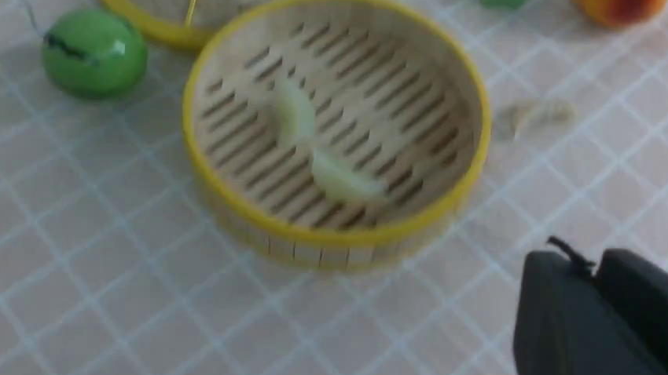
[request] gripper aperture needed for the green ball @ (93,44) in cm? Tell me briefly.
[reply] I'd put it at 7.6 centimetres.
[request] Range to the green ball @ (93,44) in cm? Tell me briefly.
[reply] The depth is 52.3 centimetres.
